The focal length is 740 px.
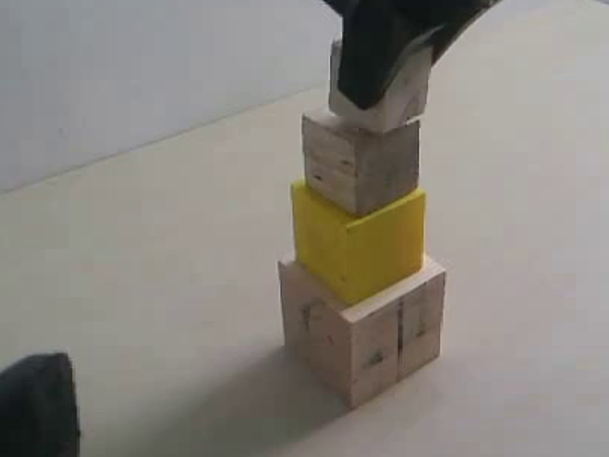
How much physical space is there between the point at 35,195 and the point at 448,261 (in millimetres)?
390

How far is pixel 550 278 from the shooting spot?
0.578 metres

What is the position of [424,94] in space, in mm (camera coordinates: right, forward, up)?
(65, 398, 73)

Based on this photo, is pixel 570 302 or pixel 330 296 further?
pixel 570 302

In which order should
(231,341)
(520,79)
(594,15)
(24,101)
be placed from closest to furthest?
(231,341) → (24,101) → (520,79) → (594,15)

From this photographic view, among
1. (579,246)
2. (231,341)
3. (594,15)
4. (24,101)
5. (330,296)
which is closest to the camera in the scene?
(330,296)

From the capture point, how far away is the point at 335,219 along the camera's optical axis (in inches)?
16.77

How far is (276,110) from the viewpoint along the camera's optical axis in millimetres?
833

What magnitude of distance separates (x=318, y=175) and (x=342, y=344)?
4.20 inches

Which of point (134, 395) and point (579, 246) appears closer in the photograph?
point (134, 395)

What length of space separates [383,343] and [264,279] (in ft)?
0.509

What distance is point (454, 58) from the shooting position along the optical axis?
3.028ft

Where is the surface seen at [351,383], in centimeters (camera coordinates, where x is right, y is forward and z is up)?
(3.0, 47.2, -9.9)

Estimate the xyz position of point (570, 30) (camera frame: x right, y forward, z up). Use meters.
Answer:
(0.358, 0.978, 0.266)

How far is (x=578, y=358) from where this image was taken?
510mm

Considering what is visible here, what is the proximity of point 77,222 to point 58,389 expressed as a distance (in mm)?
588

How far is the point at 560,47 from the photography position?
0.934 meters

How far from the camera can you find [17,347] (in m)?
0.553

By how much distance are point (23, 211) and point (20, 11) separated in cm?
17.6

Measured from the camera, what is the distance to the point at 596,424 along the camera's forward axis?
46.3 centimetres

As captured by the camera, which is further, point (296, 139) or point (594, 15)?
point (594, 15)

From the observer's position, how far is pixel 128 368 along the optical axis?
0.528 metres

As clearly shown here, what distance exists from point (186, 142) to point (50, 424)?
0.687 metres
